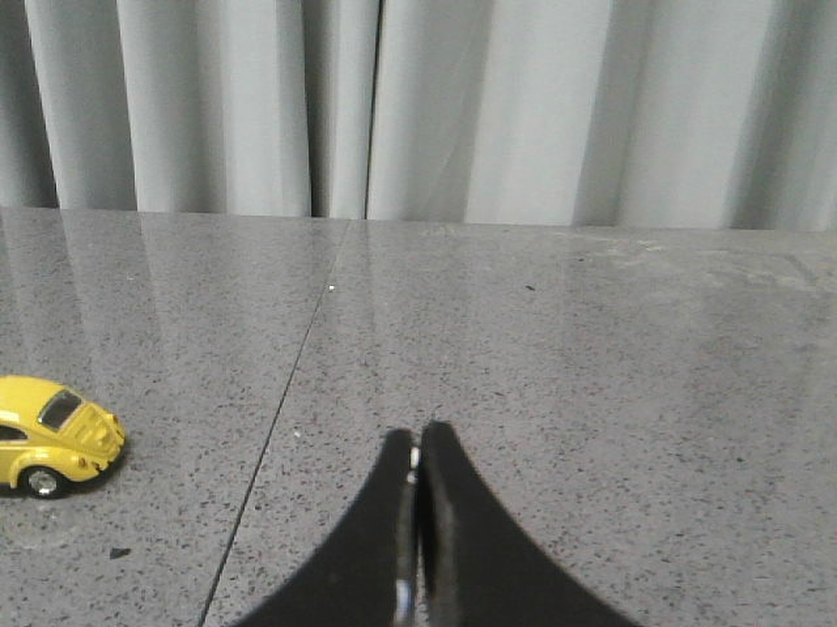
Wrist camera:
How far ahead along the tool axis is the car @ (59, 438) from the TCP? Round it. About 14 cm.
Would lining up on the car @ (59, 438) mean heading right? No.
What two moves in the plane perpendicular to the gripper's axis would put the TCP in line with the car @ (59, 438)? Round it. Left 16 cm / down 9 cm.
